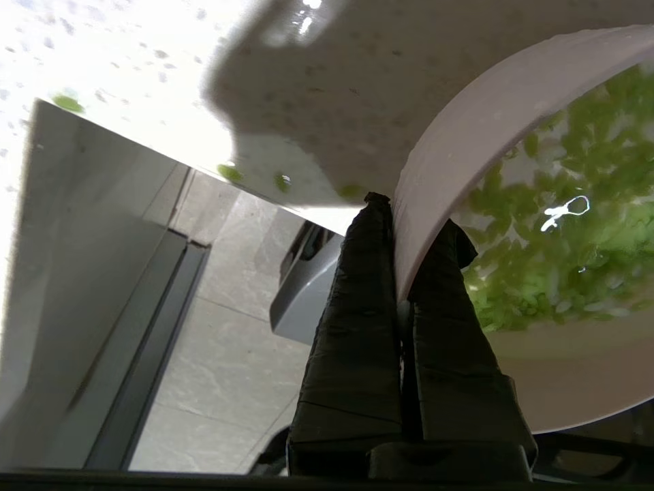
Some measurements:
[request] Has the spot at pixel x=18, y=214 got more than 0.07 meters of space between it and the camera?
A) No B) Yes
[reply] B
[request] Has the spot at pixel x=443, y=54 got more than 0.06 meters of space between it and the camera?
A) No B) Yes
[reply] B
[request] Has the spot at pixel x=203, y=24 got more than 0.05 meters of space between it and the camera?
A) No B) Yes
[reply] B
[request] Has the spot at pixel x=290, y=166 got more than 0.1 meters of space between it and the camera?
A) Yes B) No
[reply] A
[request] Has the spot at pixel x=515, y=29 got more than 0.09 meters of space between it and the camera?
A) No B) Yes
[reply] B
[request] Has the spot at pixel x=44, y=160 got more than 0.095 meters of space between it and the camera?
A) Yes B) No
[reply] A
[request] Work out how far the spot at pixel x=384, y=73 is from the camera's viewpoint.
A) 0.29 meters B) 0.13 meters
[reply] B
